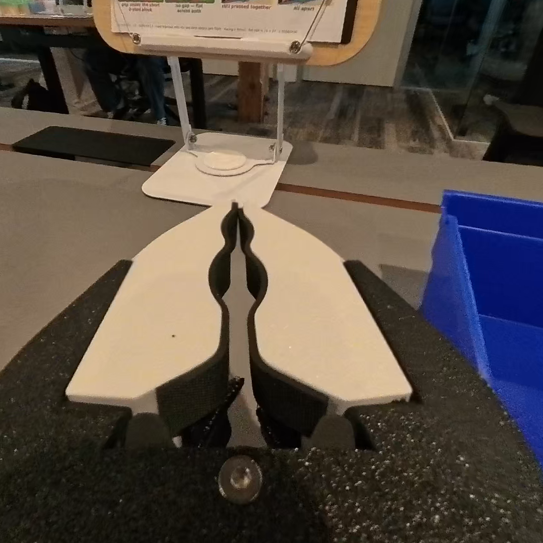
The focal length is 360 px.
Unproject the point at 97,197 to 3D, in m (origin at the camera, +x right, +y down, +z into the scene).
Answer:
(-0.221, -0.096, 0.425)

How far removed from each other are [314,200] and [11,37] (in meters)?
2.229

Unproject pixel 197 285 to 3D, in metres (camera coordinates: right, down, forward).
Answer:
(-0.018, 0.003, 0.086)

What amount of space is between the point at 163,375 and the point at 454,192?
257 millimetres

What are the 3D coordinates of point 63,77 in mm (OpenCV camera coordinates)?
(-1519, -1424, 2322)

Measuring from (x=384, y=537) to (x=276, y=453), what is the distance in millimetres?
16

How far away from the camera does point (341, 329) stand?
0.258ft

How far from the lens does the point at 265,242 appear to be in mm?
103

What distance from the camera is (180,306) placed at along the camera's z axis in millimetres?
81

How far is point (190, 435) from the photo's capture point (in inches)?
9.04

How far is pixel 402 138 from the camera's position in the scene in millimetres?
2449

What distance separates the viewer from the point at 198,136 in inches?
22.49

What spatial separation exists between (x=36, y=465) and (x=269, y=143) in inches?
22.24

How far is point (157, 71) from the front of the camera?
6.395 ft

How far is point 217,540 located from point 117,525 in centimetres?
1.2

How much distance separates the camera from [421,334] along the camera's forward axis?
79mm

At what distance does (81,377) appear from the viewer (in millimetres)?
65
